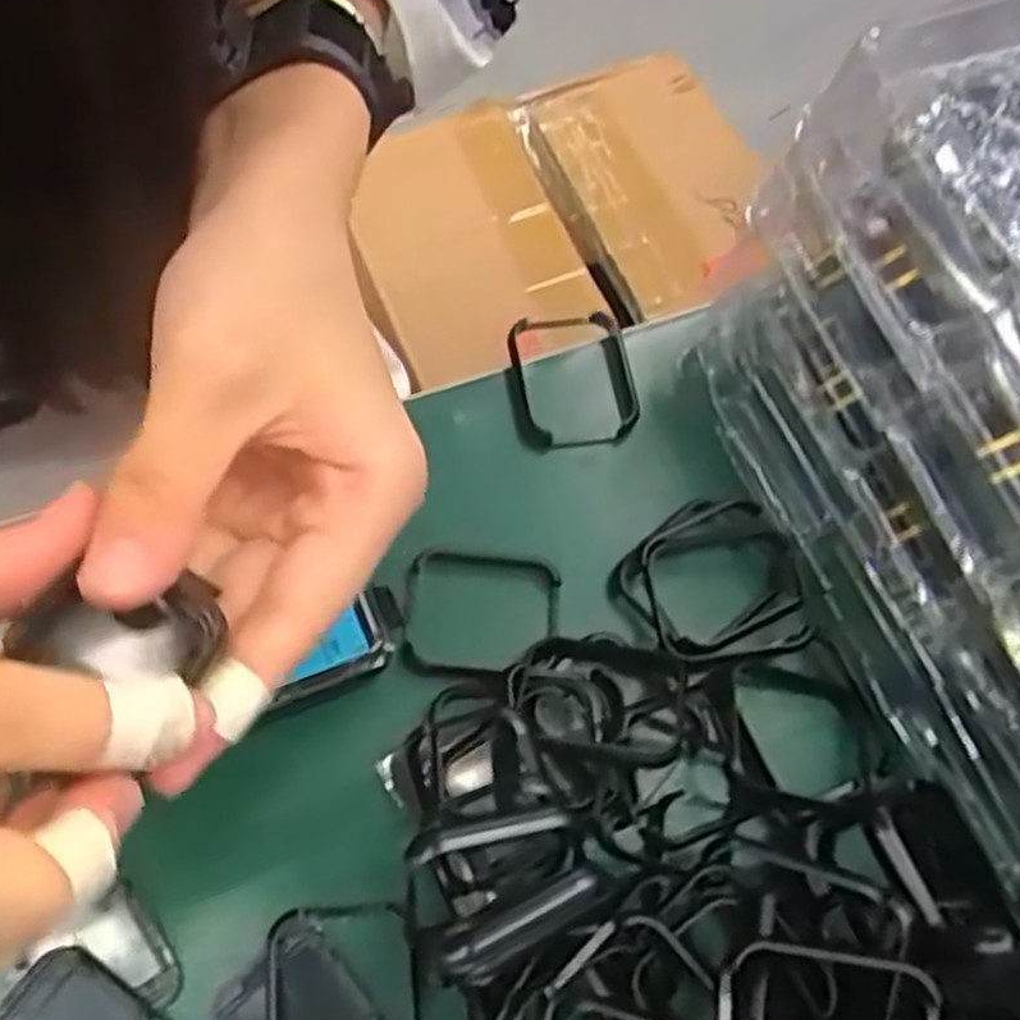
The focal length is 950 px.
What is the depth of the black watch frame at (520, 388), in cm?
30.3
